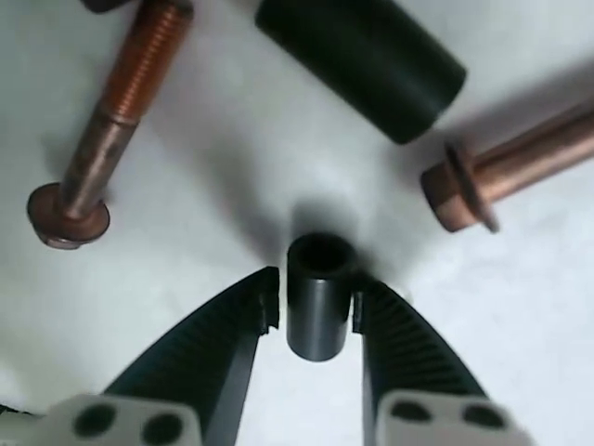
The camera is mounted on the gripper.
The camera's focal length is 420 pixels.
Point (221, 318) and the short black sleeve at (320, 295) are 2.7 centimetres apart.
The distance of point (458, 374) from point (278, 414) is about 11.5 centimetres.
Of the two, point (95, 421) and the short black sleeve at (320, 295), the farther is the short black sleeve at (320, 295).
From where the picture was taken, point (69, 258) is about 14.3 centimetres away.
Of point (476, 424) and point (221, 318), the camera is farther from point (221, 318).
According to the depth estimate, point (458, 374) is 8.9 centimetres from the camera.
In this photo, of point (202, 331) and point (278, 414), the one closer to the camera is point (202, 331).
